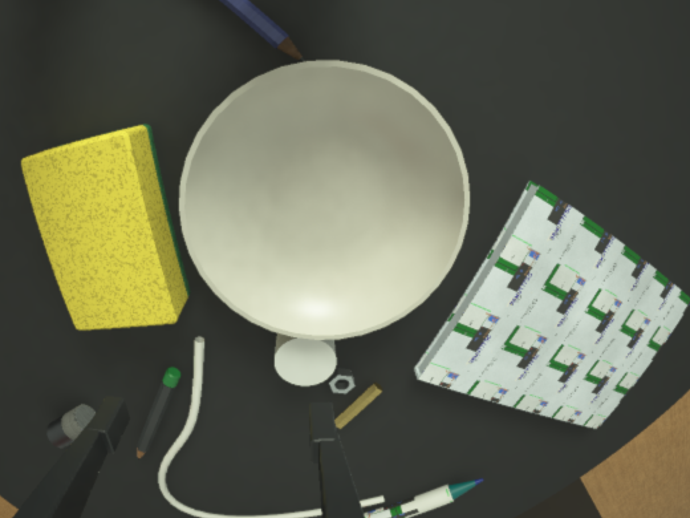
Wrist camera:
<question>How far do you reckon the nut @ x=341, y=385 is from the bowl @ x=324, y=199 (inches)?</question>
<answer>5.4 inches</answer>
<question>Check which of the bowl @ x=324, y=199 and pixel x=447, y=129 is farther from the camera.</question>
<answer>The bowl @ x=324, y=199</answer>
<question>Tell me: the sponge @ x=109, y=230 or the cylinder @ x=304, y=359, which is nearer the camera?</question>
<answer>The sponge</answer>
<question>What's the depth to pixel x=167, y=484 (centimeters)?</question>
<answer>33.4 centimeters</answer>
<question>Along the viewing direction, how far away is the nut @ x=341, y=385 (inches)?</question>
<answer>11.4 inches</answer>
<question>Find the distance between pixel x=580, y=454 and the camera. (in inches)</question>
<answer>14.7 inches</answer>
